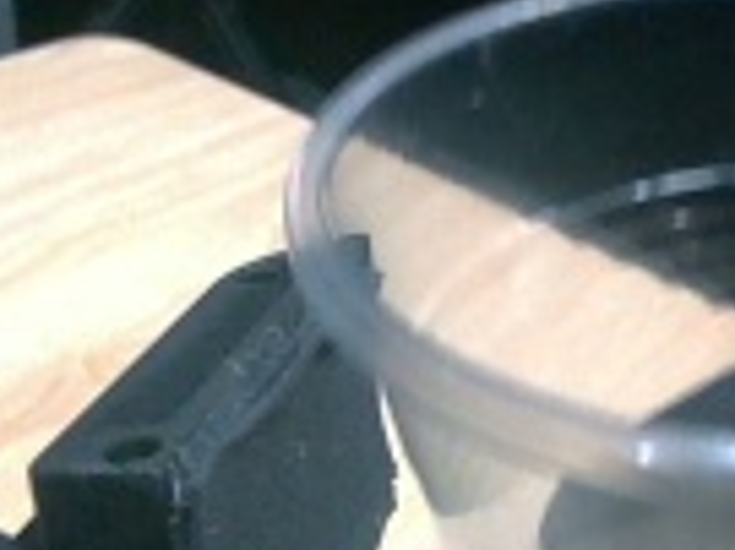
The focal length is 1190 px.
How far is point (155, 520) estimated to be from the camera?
2.91 inches

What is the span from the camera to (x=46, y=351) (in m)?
0.403

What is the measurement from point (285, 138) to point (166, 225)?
9.1cm

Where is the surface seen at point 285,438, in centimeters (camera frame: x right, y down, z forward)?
(-0.5, 1.1, 8.5)

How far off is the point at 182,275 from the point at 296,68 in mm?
1108

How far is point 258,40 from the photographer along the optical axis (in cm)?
154.8

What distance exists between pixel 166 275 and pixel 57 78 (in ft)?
0.524

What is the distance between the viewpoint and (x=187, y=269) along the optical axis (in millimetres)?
449

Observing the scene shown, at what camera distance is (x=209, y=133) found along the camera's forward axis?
539mm

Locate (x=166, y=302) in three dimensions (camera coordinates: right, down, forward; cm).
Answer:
(-6.5, 0.9, 43.1)

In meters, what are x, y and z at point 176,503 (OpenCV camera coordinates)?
(-0.011, 0.013, 0.074)

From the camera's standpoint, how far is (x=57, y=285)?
434 millimetres

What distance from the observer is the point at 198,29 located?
5.108 ft

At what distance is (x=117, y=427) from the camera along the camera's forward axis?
0.080 metres

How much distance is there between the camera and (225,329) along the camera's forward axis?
0.299 ft

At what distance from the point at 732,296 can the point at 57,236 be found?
36.2 centimetres
